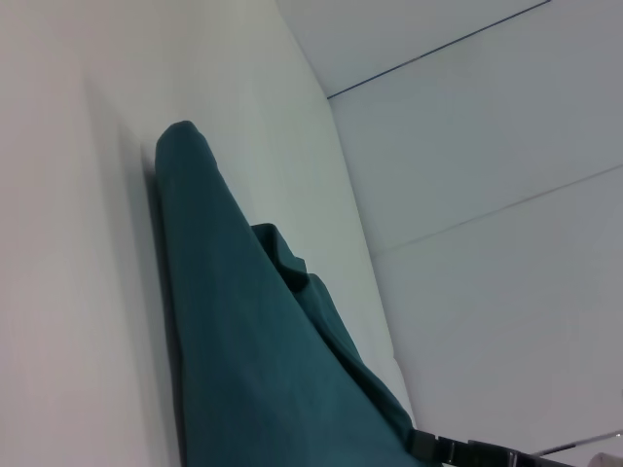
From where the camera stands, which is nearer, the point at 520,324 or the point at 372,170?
the point at 520,324

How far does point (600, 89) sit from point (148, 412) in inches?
37.59

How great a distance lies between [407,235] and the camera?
102.0 centimetres

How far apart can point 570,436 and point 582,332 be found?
14.4 cm

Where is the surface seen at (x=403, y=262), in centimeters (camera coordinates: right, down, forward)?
(16.7, 4.2, 100.4)

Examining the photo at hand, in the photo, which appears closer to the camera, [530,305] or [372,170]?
[530,305]

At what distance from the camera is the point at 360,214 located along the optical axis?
108.0cm

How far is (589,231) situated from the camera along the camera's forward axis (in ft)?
2.94

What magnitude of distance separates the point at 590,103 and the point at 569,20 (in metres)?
0.17

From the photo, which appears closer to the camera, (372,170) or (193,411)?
(193,411)

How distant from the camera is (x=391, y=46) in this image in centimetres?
111.2

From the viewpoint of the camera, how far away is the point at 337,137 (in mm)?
1144

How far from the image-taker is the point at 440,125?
1.08m

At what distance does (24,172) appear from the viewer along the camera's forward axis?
0.791 ft

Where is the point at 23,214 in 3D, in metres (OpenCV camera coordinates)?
(-0.109, -0.009, 0.232)

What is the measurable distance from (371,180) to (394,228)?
114 mm

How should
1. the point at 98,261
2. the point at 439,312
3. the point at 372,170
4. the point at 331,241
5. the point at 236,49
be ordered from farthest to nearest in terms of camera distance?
the point at 372,170 → the point at 439,312 → the point at 331,241 → the point at 236,49 → the point at 98,261

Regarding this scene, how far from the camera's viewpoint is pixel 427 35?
1102 millimetres

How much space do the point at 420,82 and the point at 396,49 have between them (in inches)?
2.99

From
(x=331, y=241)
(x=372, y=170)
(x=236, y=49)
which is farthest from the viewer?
(x=372, y=170)

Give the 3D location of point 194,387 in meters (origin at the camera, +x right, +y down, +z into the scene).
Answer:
(-0.053, 0.072, 0.286)

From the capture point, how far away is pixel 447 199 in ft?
3.33

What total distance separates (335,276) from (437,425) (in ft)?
1.02
